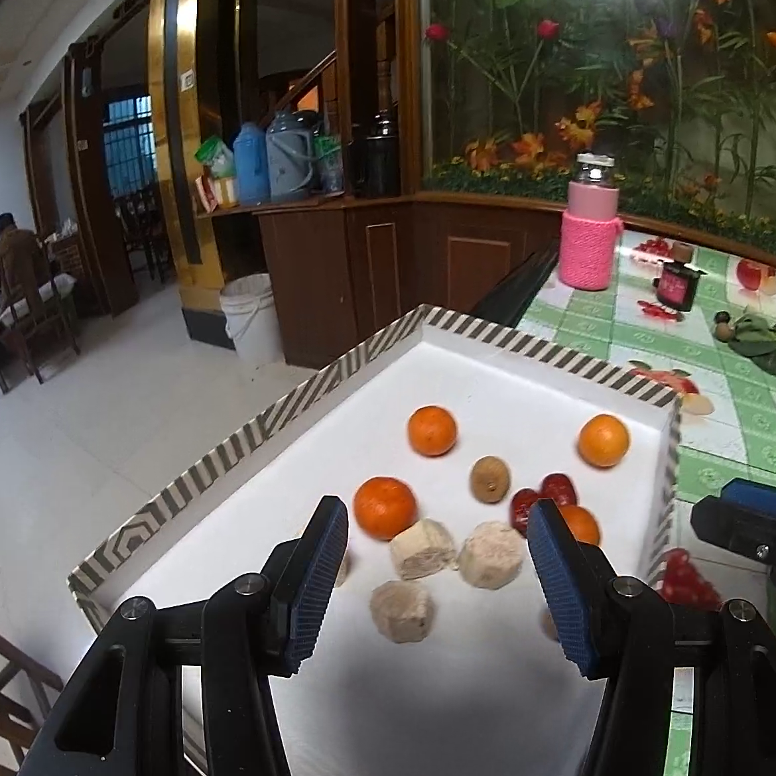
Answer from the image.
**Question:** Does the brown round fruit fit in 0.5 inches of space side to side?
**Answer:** no

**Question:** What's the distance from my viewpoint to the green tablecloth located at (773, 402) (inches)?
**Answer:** 13 inches

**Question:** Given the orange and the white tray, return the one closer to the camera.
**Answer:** the orange

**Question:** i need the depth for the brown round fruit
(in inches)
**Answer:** 9 inches

